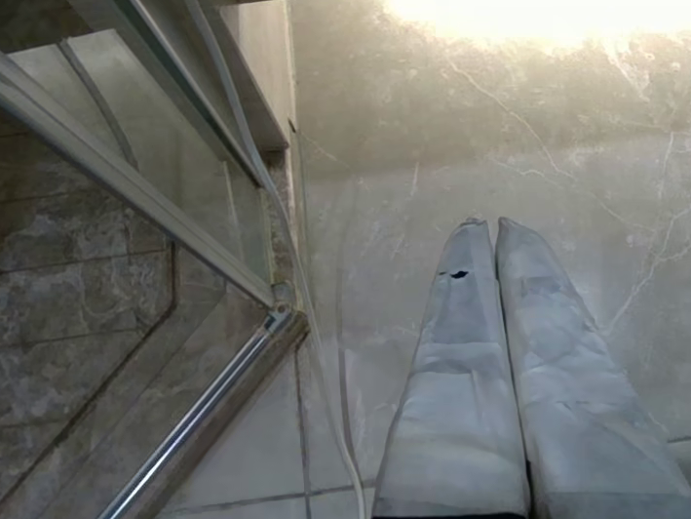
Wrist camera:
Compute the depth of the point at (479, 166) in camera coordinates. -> 68.2 centimetres
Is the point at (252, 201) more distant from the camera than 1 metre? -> no
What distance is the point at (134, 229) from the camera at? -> 67.8 centimetres
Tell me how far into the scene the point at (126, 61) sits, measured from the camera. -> 39.6 centimetres
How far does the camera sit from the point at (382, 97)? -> 72.1 centimetres
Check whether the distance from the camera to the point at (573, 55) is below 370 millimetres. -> no
